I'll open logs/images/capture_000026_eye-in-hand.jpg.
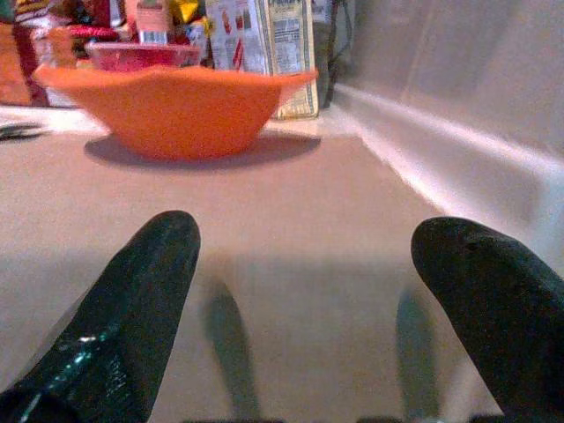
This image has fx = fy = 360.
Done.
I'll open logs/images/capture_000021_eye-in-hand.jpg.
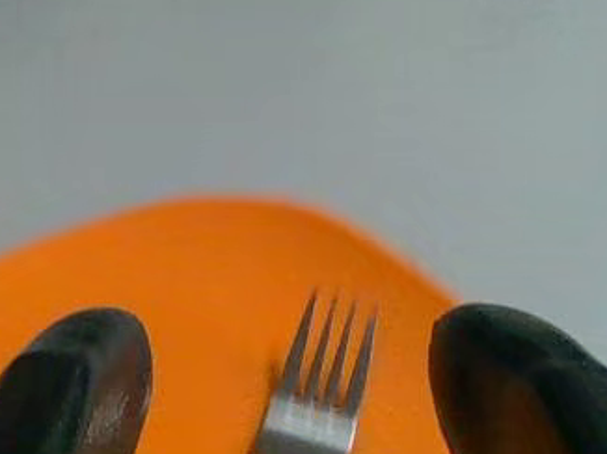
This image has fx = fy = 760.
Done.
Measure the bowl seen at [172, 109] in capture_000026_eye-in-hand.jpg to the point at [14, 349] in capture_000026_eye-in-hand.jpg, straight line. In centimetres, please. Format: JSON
{"value_cm": 13.1}
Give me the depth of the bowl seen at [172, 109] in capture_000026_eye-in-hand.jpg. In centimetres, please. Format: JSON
{"value_cm": 19.5}
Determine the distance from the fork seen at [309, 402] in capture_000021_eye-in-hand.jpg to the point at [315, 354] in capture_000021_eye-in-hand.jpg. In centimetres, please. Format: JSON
{"value_cm": 1.7}
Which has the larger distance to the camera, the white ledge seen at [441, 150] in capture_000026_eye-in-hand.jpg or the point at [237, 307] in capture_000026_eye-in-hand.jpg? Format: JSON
{"value": "white ledge seen at [441, 150] in capture_000026_eye-in-hand.jpg"}
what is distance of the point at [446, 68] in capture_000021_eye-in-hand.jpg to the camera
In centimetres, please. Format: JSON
{"value_cm": 41.9}
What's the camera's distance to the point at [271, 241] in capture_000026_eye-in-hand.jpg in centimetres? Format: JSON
{"value_cm": 13.5}
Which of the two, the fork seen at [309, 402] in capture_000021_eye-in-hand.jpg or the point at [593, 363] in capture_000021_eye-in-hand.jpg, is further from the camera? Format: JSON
{"value": "fork seen at [309, 402] in capture_000021_eye-in-hand.jpg"}
